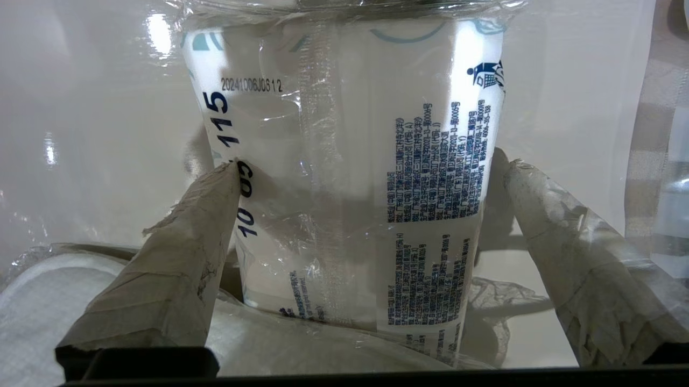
In this image, is point (51, 36) over 9 cm away from the camera?
A. Yes
B. No
A. Yes
What's the distance between point (67, 309) and the tissue pack at (349, 177)?
A. 15.6 cm
B. 8.6 cm
A. 15.6 cm
How far is point (303, 165) from point (61, 95)?
A. 11.9 cm
B. 25.8 cm
C. 17.5 cm
A. 11.9 cm
Could you estimate how far point (67, 309) is from the camera?
A. 4.4 cm
B. 16.1 cm
C. 30.8 cm
D. 8.4 cm
B. 16.1 cm
Distance of the tissue pack at (349, 177) from the lens?
A. 6.1 cm
B. 10.3 cm
B. 10.3 cm
